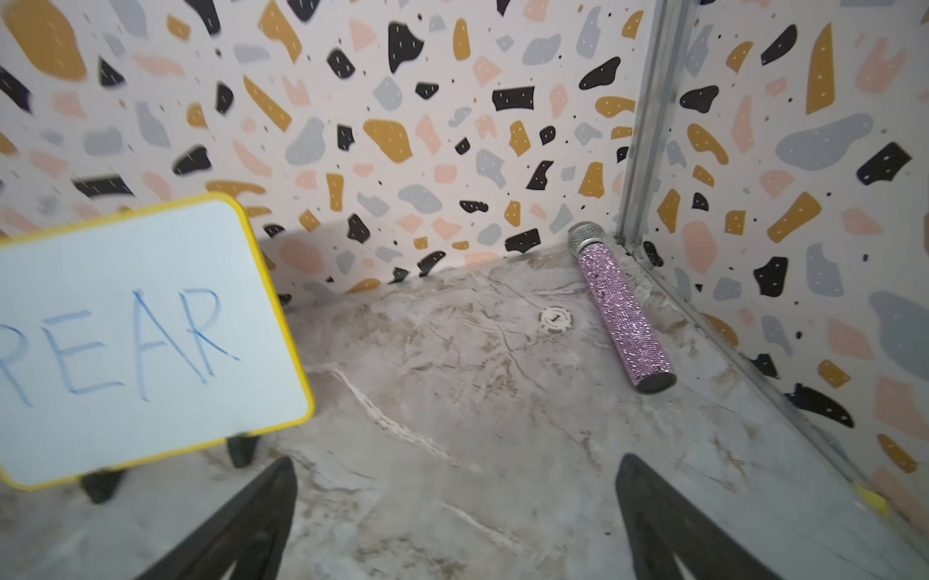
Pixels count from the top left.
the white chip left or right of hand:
Right
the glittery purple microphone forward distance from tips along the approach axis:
24.0 centimetres
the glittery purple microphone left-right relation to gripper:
Right
